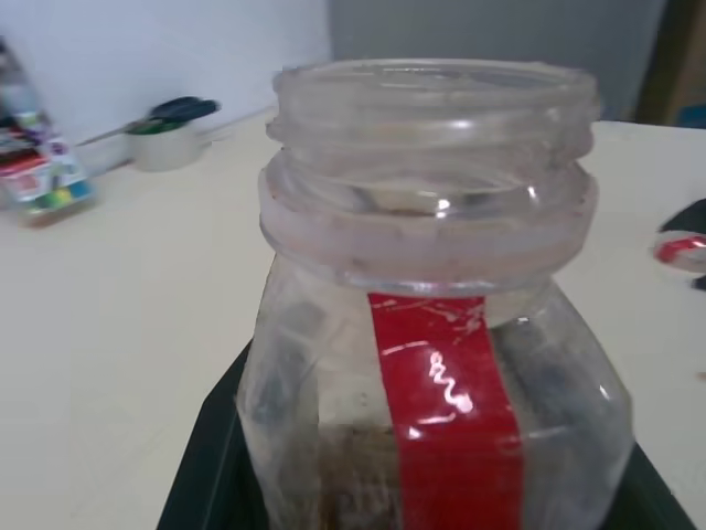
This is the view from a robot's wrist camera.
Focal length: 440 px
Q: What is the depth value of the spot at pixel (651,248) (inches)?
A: approx. 12.5 inches
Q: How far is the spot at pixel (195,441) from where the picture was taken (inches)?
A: approx. 2.6 inches
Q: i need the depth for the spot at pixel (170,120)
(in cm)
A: approx. 57.4 centimeters
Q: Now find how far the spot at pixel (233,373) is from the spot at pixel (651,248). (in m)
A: approx. 0.338 meters
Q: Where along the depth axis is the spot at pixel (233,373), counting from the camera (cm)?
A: approx. 8.4 centimeters
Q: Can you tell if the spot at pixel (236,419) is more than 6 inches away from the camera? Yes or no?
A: no
